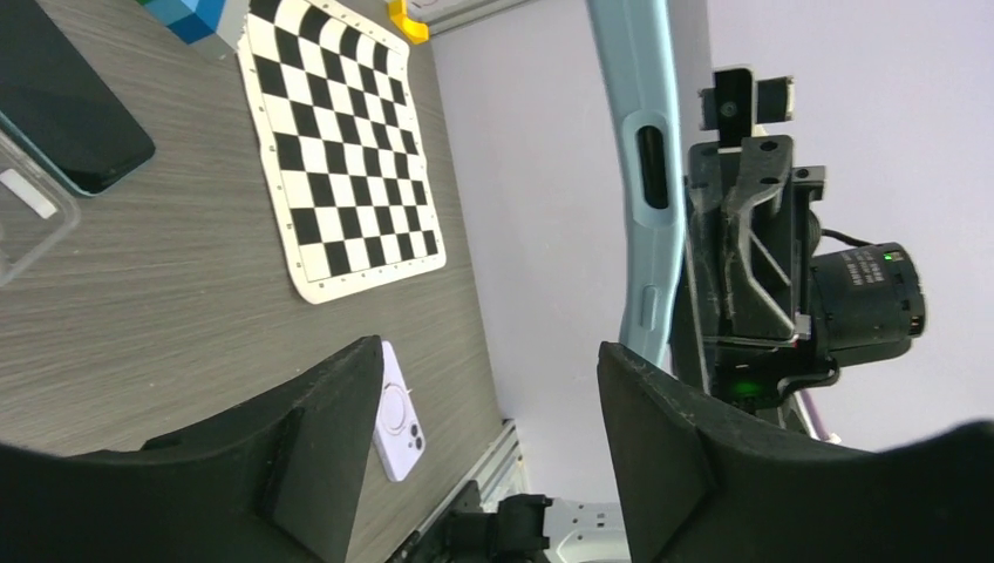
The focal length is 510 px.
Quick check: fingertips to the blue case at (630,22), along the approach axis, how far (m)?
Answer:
0.018 m
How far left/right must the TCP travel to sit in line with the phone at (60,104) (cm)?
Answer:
Left: 26.3 cm
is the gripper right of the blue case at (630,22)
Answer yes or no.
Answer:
No
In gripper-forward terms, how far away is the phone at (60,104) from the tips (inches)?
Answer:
7.8 in
